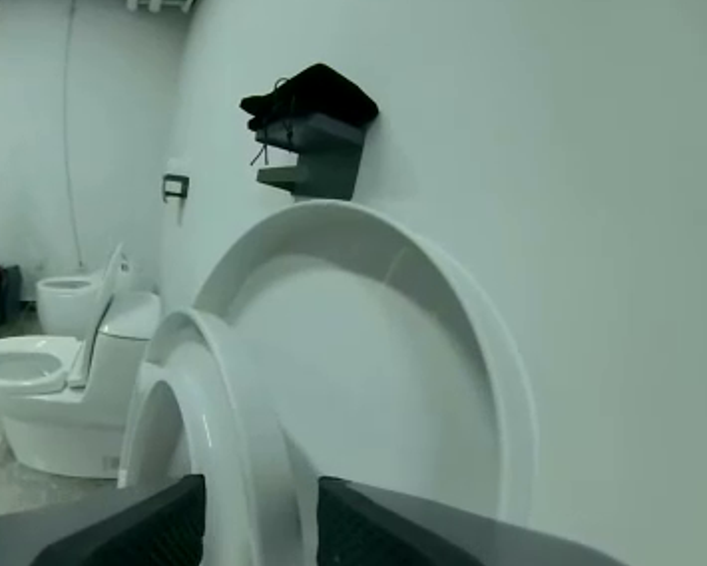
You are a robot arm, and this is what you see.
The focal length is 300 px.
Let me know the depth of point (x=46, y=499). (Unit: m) 0.469 m.
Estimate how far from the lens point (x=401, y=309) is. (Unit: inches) 6.4 in.
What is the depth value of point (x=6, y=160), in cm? 120.5 cm.
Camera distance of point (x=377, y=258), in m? 0.170 m.
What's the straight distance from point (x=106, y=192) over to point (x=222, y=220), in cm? 177.5 cm.
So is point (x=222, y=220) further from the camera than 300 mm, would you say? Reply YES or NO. YES.
